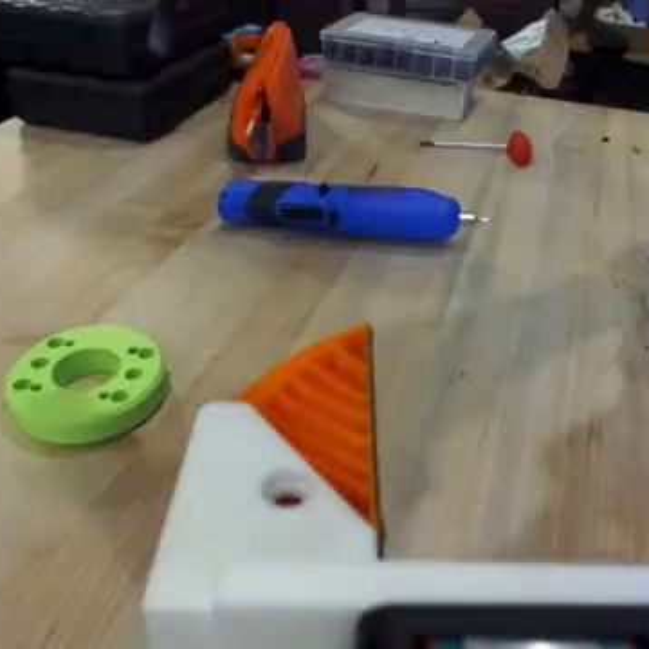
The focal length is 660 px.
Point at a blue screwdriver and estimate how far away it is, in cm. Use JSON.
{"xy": [347, 210], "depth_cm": 54.0}
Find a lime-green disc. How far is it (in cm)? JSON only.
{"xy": [85, 381], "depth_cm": 40.3}
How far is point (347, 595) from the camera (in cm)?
10.1
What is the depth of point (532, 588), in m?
0.102
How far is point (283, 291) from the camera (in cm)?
49.9
